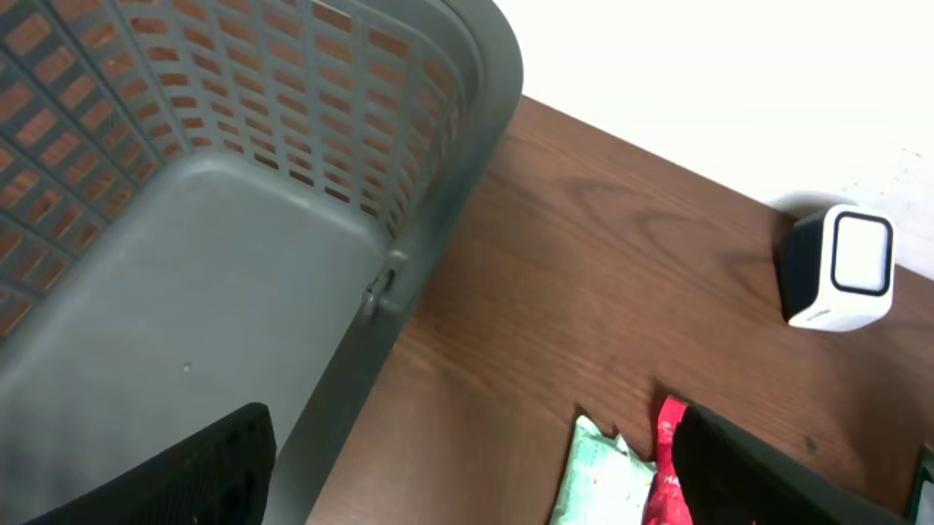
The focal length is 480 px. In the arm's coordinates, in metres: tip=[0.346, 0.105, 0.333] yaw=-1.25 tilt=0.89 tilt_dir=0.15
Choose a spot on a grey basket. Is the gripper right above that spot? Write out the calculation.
Grey basket: pixel (248, 139)
Going straight down, the gripper lands at: (383, 460)
Offset right in the picture ≈ -0.147 m
Offset up in the picture ≈ 0.267 m
Picture right, in the arm's axes = (cos(yaw), sin(yaw)) = (cos(-1.25), sin(-1.25)) = (0.315, -0.949)
Picture up, in the arm's axes = (-sin(yaw), cos(yaw)) = (0.949, 0.315)
Move = offset right × picture right + offset up × picture up = -0.147 × (0.315, -0.949) + 0.267 × (0.949, 0.315) = (0.207, 0.224) m
Target = tip + move = (0.346, 0.105) + (0.207, 0.224) = (0.553, 0.329) m
Length of the move = √(0.207² + 0.224²) = 0.305 m
Lined up (within 0.02 m)? 0.305 ≥ 0.02, so no
